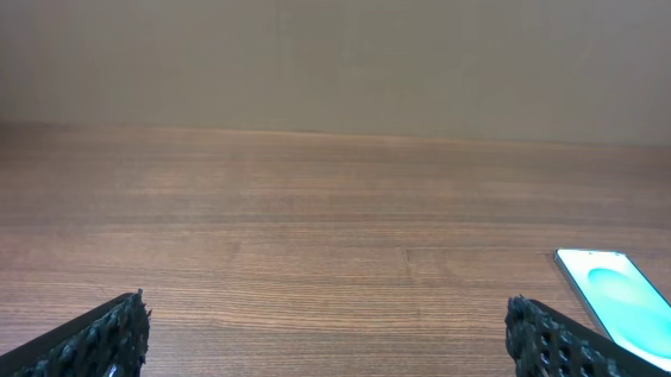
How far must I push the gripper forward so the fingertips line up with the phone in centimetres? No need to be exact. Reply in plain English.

The remaining forward travel before the fingers are even with the phone is 16 centimeters.

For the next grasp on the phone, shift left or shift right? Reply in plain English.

The phone lies to the gripper's right.

